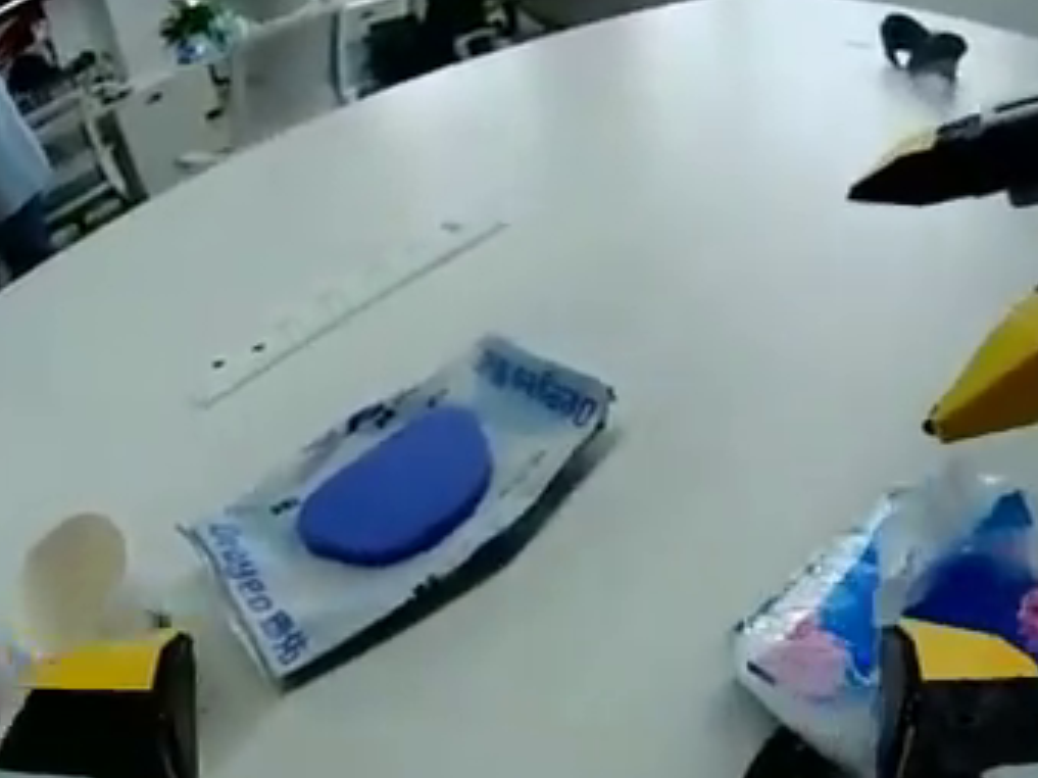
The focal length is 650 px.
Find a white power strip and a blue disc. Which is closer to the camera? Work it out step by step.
White power strip: at (341, 298), depth ≈ 49.3 cm
Blue disc: at (402, 497), depth ≈ 31.0 cm
Comparison: 31.0 < 49.3
Closer to the camera: blue disc
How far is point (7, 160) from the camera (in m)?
1.718
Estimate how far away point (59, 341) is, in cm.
54.6
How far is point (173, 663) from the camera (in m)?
0.091
